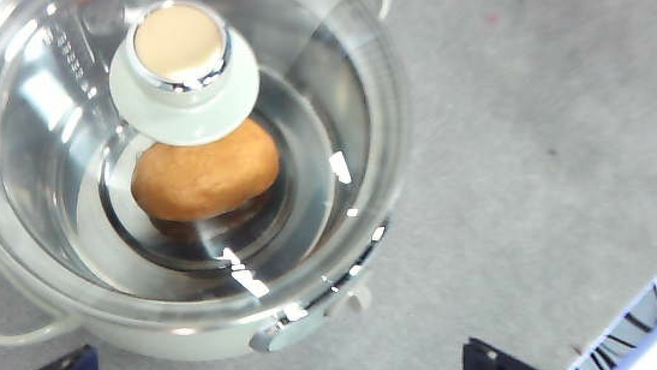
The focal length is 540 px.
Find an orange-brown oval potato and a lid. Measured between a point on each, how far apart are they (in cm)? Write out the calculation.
Orange-brown oval potato: at (180, 183), depth: about 30.0 cm
Lid: at (47, 147), depth: about 32.5 cm
Difference in the image plane: about 8.7 cm
Depth difference = 32.5 - 30.0 = 2.5 cm
Total distance = sqrt(difference in the image plane^2 + depth difference^2) = sqrt(8.7^2 + 2.5^2) = 9.1 cm
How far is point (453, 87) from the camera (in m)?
0.470
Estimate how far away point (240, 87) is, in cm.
25.1
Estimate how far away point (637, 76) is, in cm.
48.6
